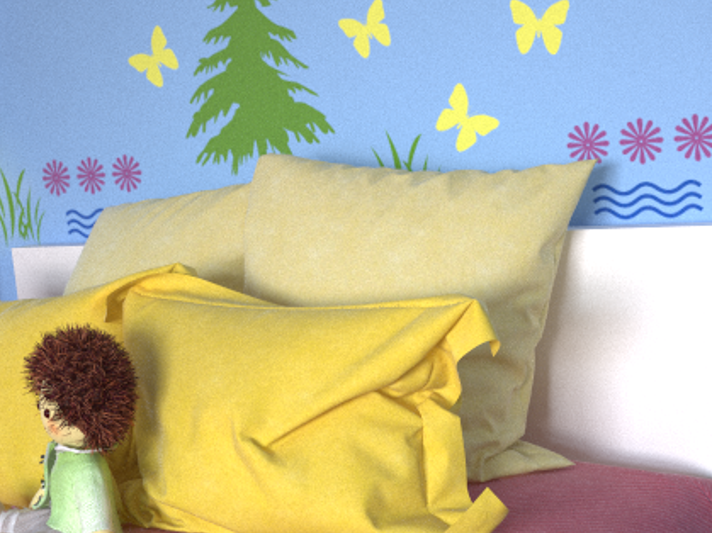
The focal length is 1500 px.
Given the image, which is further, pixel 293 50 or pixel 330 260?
pixel 293 50

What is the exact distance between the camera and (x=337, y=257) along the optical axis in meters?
2.34

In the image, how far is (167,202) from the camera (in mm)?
2718

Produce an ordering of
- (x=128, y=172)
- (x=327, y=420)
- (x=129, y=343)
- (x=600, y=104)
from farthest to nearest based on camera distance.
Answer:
(x=128, y=172) → (x=600, y=104) → (x=129, y=343) → (x=327, y=420)

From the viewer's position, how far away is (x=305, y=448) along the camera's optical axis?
1.99 m

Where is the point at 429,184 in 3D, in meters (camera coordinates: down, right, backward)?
(-0.13, 0.12, -2.37)

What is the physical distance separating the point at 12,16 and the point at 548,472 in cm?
158

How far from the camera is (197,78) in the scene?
2.92 meters

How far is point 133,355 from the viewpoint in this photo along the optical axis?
2239mm

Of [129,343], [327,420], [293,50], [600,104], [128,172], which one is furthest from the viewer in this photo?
[128,172]

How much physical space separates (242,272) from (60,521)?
620 millimetres

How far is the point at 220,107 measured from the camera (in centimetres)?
290

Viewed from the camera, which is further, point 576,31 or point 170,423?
point 576,31

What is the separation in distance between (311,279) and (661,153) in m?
0.60

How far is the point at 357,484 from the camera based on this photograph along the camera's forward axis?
1959mm

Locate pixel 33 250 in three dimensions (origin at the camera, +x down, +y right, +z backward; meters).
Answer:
(-0.03, -0.64, -3.12)

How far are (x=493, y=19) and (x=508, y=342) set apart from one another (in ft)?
1.94

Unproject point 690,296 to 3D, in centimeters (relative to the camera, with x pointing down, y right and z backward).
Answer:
(5, 52, -231)

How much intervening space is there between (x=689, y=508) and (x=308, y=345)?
24.8 inches

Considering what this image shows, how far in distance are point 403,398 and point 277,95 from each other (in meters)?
0.94

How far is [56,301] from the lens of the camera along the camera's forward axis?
2382mm

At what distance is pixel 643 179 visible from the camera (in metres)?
2.42

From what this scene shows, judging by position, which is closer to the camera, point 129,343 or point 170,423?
point 170,423
